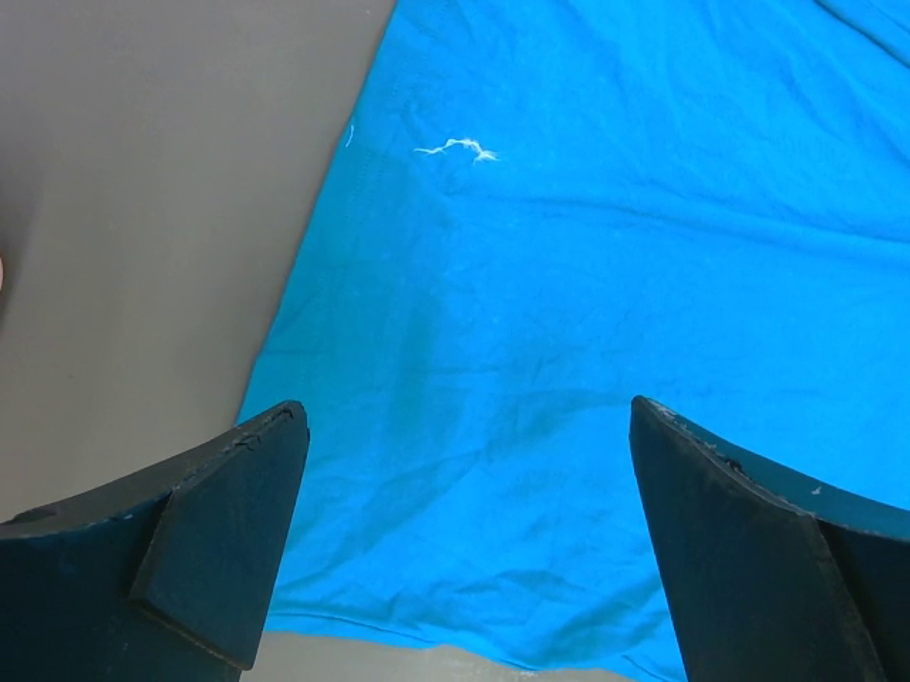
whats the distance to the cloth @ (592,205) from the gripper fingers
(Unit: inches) 6.0in
